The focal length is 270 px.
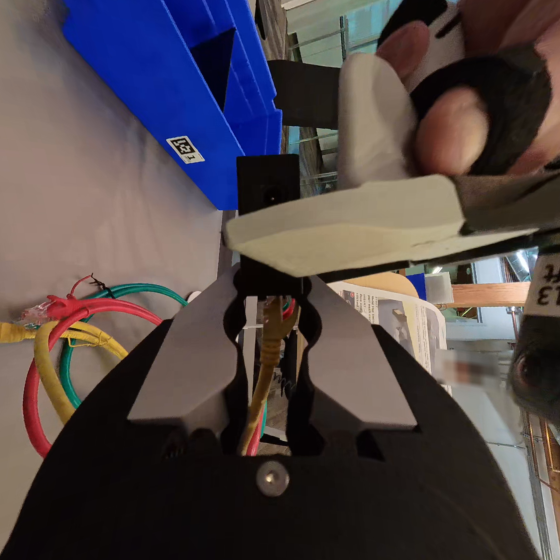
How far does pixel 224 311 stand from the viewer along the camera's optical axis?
96mm

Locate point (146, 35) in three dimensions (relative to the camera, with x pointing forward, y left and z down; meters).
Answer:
(0.220, 0.107, -0.192)

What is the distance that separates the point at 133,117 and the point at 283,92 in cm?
96.0

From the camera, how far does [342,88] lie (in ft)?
0.248

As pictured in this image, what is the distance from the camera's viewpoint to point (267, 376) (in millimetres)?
114

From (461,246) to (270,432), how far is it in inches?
13.76

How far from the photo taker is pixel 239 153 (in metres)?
0.324

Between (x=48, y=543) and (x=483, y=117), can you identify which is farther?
(x=483, y=117)

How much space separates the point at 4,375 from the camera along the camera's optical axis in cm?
17.0

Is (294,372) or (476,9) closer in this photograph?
(476,9)

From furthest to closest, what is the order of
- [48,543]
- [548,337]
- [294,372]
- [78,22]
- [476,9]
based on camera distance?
[294,372]
[78,22]
[548,337]
[476,9]
[48,543]

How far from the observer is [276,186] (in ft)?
0.333

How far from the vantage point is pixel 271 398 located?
285.5cm

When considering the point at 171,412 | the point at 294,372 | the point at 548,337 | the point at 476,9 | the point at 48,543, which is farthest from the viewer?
the point at 294,372

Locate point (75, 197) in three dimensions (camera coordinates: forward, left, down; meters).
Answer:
(0.228, 0.176, -0.070)

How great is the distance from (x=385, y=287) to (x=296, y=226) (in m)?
0.400

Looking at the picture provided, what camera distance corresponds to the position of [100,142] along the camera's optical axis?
256 millimetres

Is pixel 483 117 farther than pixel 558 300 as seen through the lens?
No

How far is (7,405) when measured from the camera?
0.554 ft

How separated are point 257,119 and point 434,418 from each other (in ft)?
1.834

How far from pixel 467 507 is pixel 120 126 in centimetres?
36.5

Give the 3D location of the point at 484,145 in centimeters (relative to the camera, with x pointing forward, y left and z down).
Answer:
(7.1, -5.1, -3.3)

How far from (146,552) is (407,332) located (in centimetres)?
44.9
